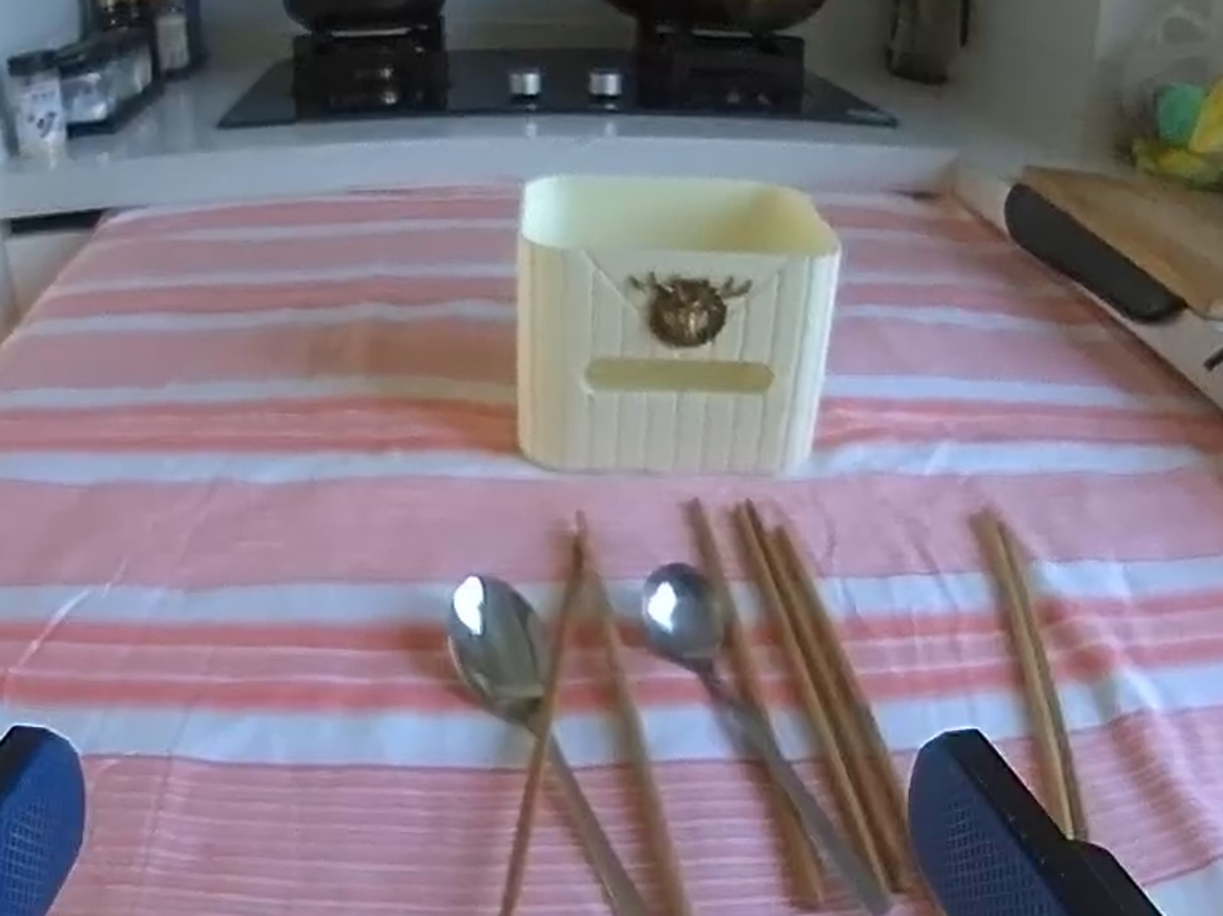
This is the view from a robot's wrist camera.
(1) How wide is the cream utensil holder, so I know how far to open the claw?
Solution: 157 mm.
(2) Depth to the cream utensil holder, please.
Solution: 464 mm.
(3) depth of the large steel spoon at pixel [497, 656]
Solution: 381 mm.
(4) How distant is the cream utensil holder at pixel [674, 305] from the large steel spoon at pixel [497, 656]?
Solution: 193 mm.
